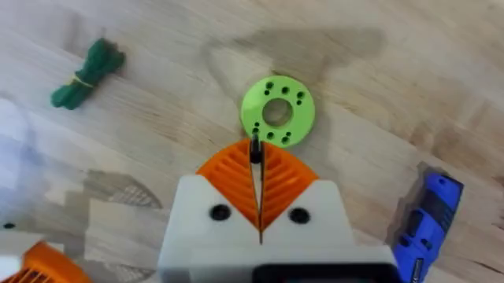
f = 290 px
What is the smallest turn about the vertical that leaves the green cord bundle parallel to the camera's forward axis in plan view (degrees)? 46°
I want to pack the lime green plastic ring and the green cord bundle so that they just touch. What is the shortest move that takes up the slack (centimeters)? 14.6 cm
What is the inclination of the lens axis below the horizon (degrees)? 74°
